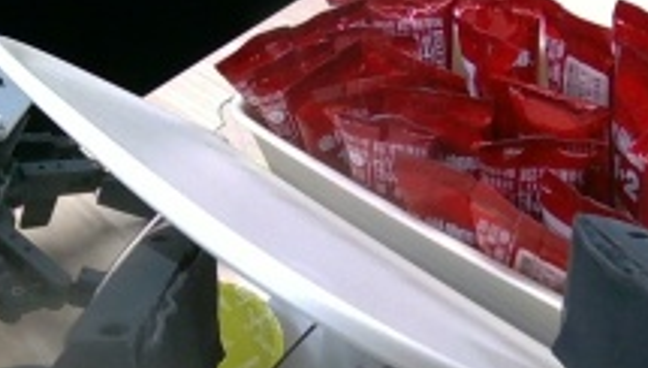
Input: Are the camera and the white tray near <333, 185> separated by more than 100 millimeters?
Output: Yep
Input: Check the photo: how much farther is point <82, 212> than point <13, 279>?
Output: 133 millimeters
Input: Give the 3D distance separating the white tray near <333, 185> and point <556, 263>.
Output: 67 millimeters
